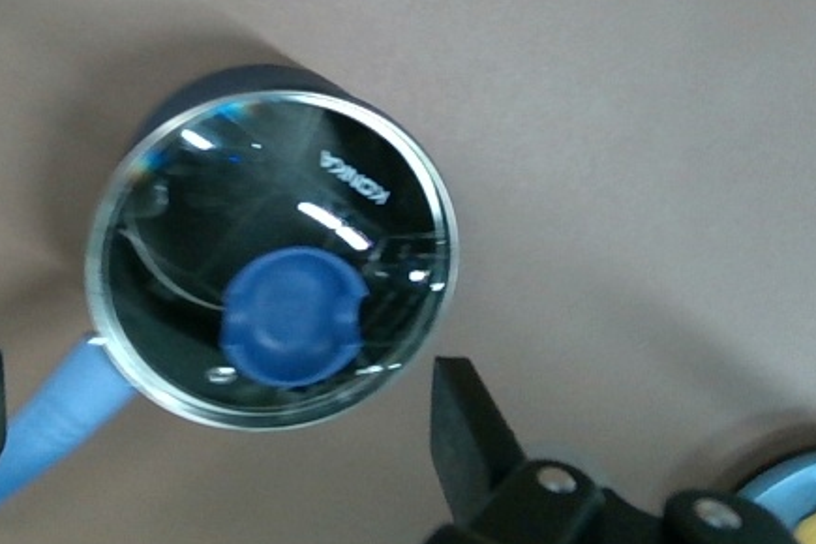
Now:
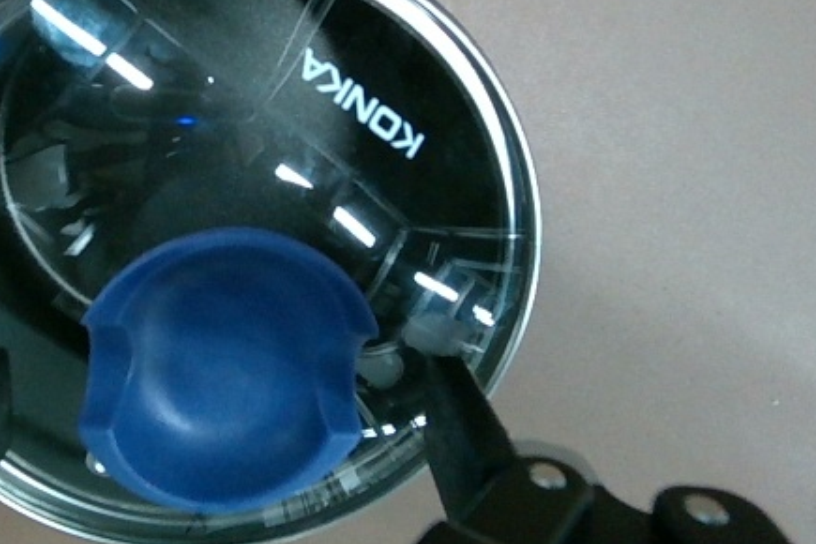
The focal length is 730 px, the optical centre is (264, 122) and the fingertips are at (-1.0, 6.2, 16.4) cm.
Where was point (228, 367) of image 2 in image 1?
[293, 313]
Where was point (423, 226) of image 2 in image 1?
[394, 234]
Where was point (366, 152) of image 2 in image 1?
[358, 201]
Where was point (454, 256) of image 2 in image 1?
[411, 250]
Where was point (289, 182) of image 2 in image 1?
[312, 217]
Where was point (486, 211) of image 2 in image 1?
[428, 225]
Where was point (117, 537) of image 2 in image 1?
[229, 422]
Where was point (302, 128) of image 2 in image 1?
[323, 191]
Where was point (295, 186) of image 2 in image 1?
[316, 219]
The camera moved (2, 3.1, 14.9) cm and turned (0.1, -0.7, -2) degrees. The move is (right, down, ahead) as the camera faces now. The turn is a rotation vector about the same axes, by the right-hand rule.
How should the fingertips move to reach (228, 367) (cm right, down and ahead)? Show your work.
In image 1: (293, 313)
Lens distortion: small
Corrected for the turn = (293, 313) rotated by (-0.1, 0.7, 2) degrees = (295, 316)
Parallax in x = 295 - 228 = 67 px
Pixels from centre = 295 - 264 = 31 px
Depth = (focal length * move right - pixels from centre * move ahead) / parallax = (730 * 2 - 31 * 14.9) / 67 = (1460 - 461.9) / 67 = 998.1 / 67 = 14.9 cm
Right of the camera = (x - centre x) * depth / focal length = (228 - 264) * 14.9 / 730 = -0.7 cm
Down from the camera = (y - centre y) * depth / focal length = (367 - 122) * 14.9 / 730 = 5.0 cm
From the fingertips = (right, down, depth) - fingertips = (-0.7, 5.0, 14.9) - (-1.0, 6.2, 16.4) = (0.3, -1.2, -1.5) cm
Between the fingers? maybe
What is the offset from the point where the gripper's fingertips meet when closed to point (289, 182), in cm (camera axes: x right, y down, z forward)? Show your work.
In image 1: (312, 217)
Lens distortion: small
Corrected for the turn = (312, 217) rotated by (-0.1, 0.7, 2) degrees = (318, 220)
Parallax in y = 220 - 182 = 38 px
Pixels from centre = 220 - 122 = 98 px
Depth = (focal length * move down - pixels from centre * move ahead) / parallax = (730 * 3.1 - 98 * 14.9) / 38 = (2263 - 1460.2) / 38 = 802.8 / 38 = 21.1 cm
Right of the camera = (x - centre x) * depth / focal length = (289 - 264) * 21.1 / 730 = 0.7 cm
Down from the camera = (y - centre y) * depth / focal length = (182 - 122) * 21.1 / 730 = 1.7 cm
From the fingertips = (right, down, depth) - fingertips = (0.7, 1.7, 21.1) - (-1.0, 6.2, 16.4) = (1.7, -4.5, 4.7) cm
Between the fingers? no
